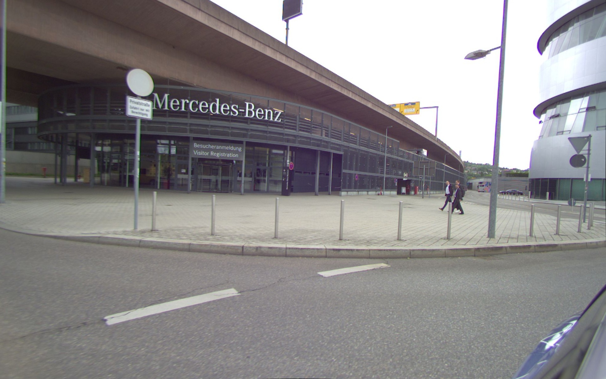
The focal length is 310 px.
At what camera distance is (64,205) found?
12709mm

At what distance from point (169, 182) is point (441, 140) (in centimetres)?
6066

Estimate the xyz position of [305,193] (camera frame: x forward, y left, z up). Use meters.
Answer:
(29.43, -0.68, -0.68)

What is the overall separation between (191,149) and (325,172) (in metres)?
16.6

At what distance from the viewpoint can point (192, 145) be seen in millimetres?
22936

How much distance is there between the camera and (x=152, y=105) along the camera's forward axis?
7764 millimetres

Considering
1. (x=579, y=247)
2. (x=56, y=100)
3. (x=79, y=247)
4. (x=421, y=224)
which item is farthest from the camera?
(x=56, y=100)

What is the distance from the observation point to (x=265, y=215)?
38.9 feet

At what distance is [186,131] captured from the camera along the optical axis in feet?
71.2

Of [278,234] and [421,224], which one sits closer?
[278,234]

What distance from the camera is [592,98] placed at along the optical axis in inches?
2122

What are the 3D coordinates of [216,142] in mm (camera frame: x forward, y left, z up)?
(23463, 6163, 3097)

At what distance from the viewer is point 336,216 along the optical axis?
40.2ft

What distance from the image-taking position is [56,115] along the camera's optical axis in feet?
78.0

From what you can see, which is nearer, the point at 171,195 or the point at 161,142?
the point at 171,195

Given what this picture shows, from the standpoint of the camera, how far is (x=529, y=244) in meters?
7.58

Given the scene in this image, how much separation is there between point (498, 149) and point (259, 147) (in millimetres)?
22246

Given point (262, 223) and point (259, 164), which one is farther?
point (259, 164)

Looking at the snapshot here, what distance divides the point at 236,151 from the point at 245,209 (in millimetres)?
11091

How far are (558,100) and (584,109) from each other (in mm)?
7278

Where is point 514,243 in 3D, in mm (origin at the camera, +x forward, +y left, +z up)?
(7524, -5185, -1320)

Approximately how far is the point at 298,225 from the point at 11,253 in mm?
6242

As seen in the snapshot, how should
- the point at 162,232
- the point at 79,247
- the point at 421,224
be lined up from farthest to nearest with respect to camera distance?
the point at 421,224
the point at 162,232
the point at 79,247
